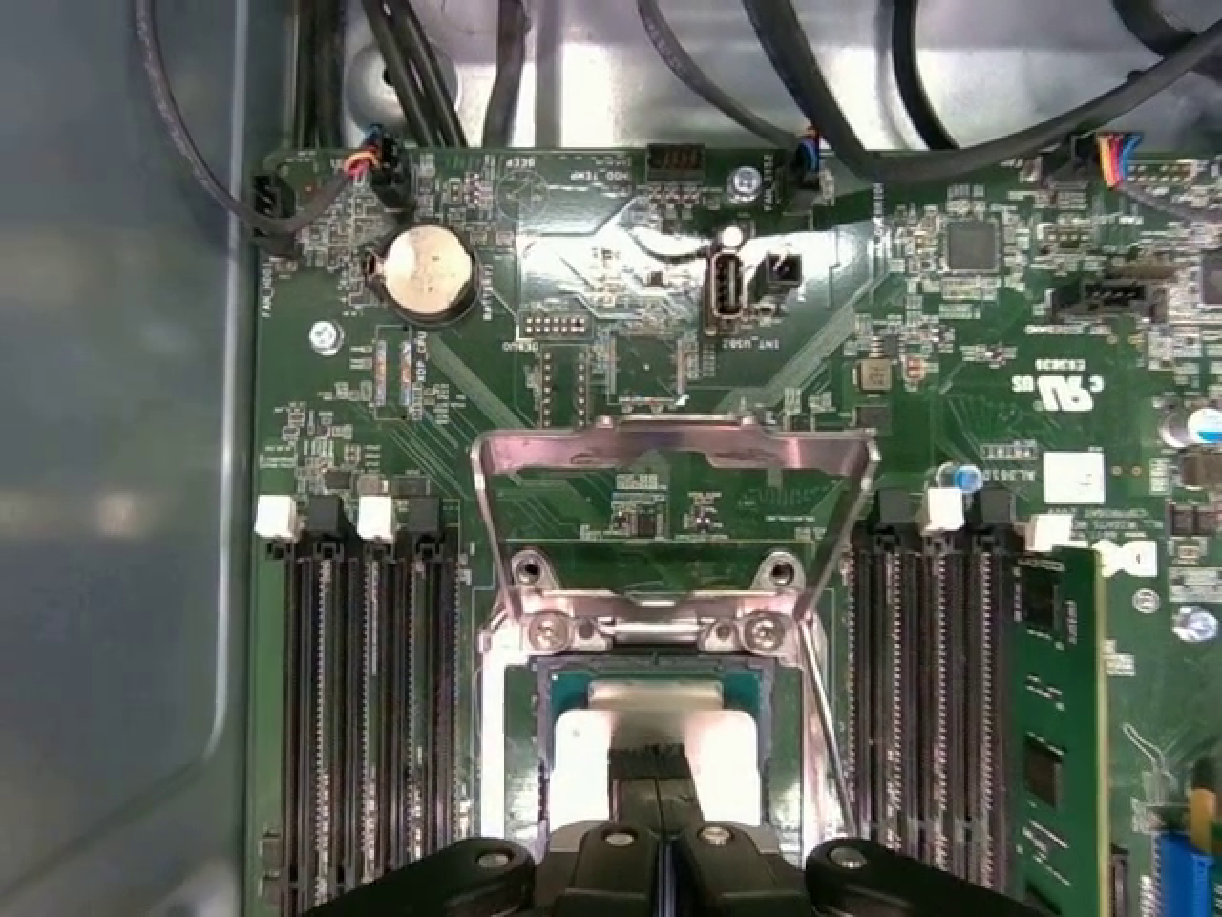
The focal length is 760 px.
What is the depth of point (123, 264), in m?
0.128
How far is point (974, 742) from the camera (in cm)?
16.3
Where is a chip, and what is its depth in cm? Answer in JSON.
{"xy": [969, 237], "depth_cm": 17.1}
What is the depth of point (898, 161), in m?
0.160
